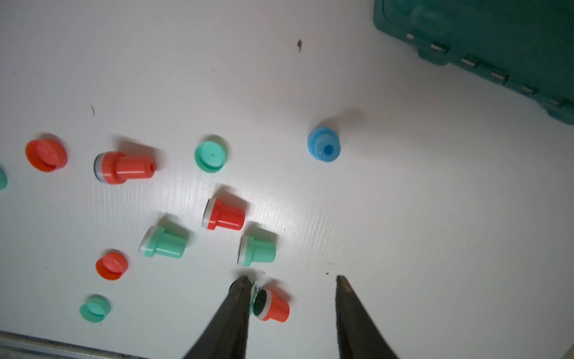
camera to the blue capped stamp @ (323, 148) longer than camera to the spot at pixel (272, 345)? No.
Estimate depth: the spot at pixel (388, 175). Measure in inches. Around 7.7 in.
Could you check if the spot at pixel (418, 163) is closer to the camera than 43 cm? Yes.
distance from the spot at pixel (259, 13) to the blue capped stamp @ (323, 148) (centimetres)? Around 11.0 cm.
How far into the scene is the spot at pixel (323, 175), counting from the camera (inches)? Around 7.6 in.
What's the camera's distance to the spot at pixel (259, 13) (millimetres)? Around 155 mm.
